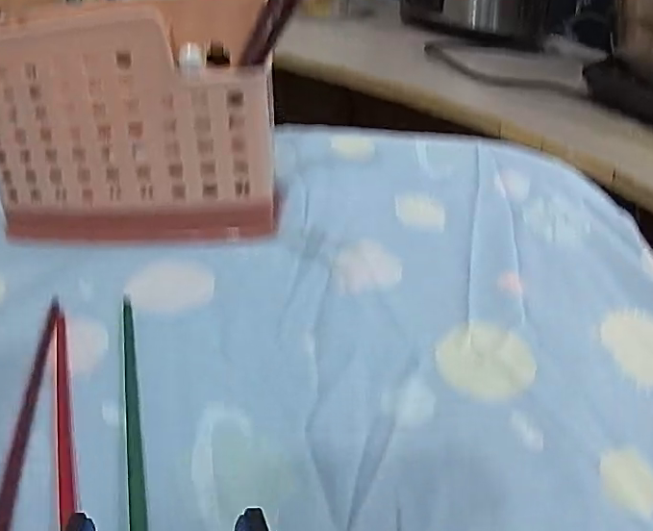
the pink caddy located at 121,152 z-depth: 33.2 centimeters
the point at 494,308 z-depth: 32.0 centimeters
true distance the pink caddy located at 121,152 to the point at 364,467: 22.4 centimeters
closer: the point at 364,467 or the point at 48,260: The point at 364,467
